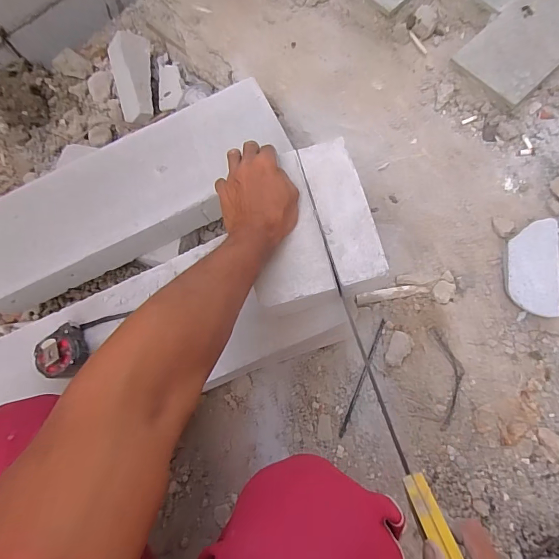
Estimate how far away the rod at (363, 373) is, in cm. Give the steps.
Edges: (384, 319), (340, 437)
Physical size ≈ 20.9 cm
Size in pixels = √((384 − 340)² + (437 − 319)²) = 126 px
Focal length ≈ 390 px
Distance = focal length × physical size / size in pixels = 390 × 20.9 / 126 = 64.7 cm
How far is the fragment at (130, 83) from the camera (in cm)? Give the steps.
Edges: (128, 30), (131, 124)
Physical size ≈ 21.7 cm
Size in pixels = √((131 − 128)² + (124 − 30)²) = 94 px
Distance = focal length × physical size / size in pixels = 390 × 21.7 / 94 = 90.0 cm
